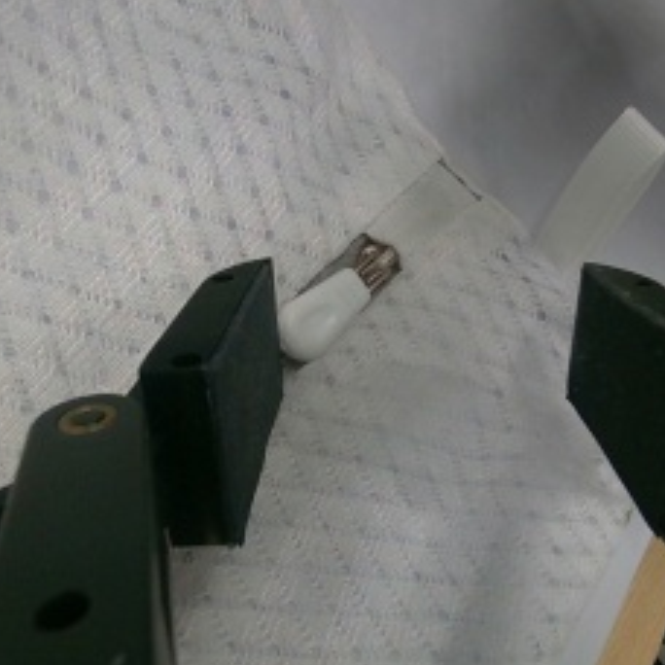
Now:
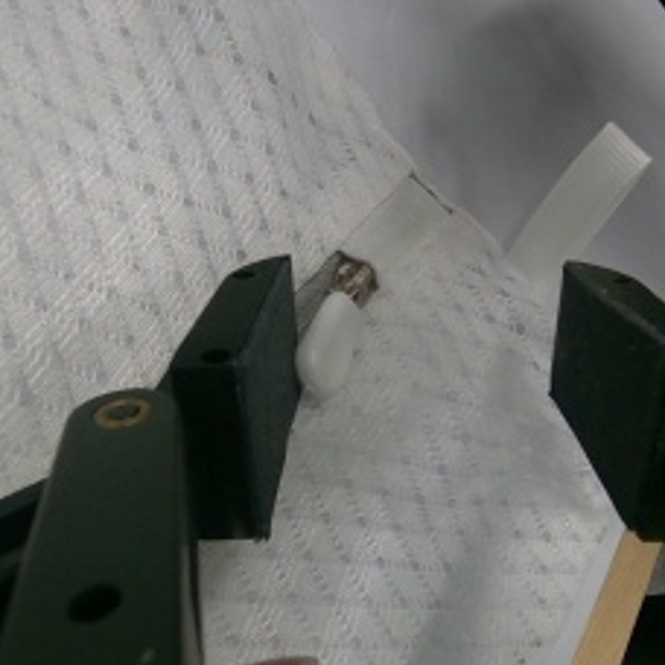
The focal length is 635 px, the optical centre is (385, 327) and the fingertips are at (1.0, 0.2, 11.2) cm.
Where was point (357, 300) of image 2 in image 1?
[377, 283]
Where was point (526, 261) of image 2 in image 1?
[553, 248]
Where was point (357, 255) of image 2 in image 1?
[381, 238]
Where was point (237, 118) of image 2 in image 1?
[267, 107]
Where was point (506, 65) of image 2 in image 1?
[540, 45]
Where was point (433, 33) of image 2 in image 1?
[471, 21]
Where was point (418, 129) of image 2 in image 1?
[449, 116]
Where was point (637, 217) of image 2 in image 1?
out of view
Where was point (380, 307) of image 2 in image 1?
[401, 289]
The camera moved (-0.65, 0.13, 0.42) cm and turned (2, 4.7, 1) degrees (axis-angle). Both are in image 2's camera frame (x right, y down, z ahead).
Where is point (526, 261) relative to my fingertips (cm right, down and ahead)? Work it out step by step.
Same point in image 1: (553, 248)
Lens distortion: small
Without the rotation = (553, 248) rotated by (-2, -4.7, -1) degrees = (497, 269)
Parallax in x = 497 - 526 = -29 px
Pixels from centre = 497 - 385 = 112 px
Depth = (focal length * move right - pixels from centre * move ahead) / parallax = (635 * (-0.65) - 112 * 0.42) / (-29) = (-412.75 - 47.04) / (-29) = -459.79 / (-29) = 15.9 cm
Right of the camera = (x - centre x) * depth / focal length = (526 - 385) * 15.9 / 635 = 3.5 cm
Down from the camera = (y - centre y) * depth / focal length = (261 - 327) * 15.9 / 635 = -1.7 cm
Offset = (right, down, depth) - fingertips = (3.5, -1.7, 15.9) - (1.0, 0.2, 11.2) = (2.5, -1.9, 4.7) cm
Between the fingers? no
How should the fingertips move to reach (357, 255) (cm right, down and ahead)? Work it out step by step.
Same point in image 1: (381, 238)
Lens distortion: small
Without the rotation = (381, 238) rotated by (-2, -4.7, -1) degrees = (328, 261)
Parallax in x = 328 - 357 = -29 px
Pixels from centre = 328 - 385 = -57 px
Depth = (focal length * move right - pixels from centre * move ahead) / parallax = (635 * (-0.65) - (-57) * 0.42) / (-29) = (-412.75 - (-23.94)) / (-29) = -388.81 / (-29) = 13.4 cm
Right of the camera = (x - centre x) * depth / focal length = (357 - 385) * 13.4 / 635 = -0.6 cm
Down from the camera = (y - centre y) * depth / focal length = (255 - 327) * 13.4 / 635 = -1.5 cm
Offset = (right, down, depth) - fingertips = (-0.6, -1.5, 13.4) - (1.0, 0.2, 11.2) = (-1.6, -1.7, 2.2) cm
Between the fingers? no
